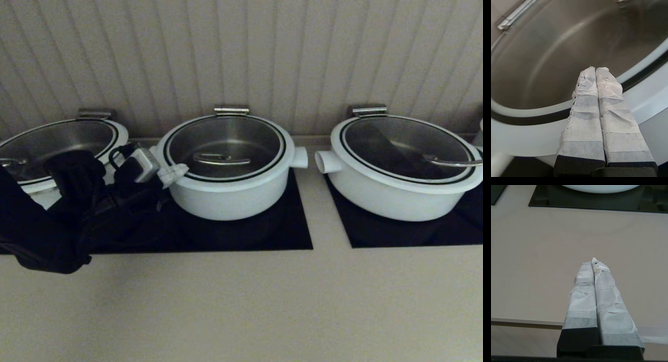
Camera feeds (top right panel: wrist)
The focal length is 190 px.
How far into the scene is the spot at pixel (510, 12), counting from the camera? Round it. Write numbers in words.
thirty-eight centimetres
In three-dimensional space, how far apart are the spot at pixel (494, 174) and the spot at pixel (510, 12)? Round it. Write numbers in words.
thirty-one centimetres
Depth estimate for the spot at pixel (501, 1), please. Round it. Write numbers in words.
thirty-eight centimetres
Which is closest to the camera between the spot at pixel (491, 27) and the spot at pixel (635, 93)?
the spot at pixel (635, 93)
What's the range from the camera to the spot at pixel (494, 174)? Round it. Write numbers in words.
twenty centimetres
Estimate, in the real 3D scene, the distance from the spot at pixel (491, 27) to the spot at pixel (493, 15). Round it. Write numbers in words.
two centimetres
Camera-to-spot at pixel (493, 15) range? Round it. Write numbers in words.
thirty-eight centimetres
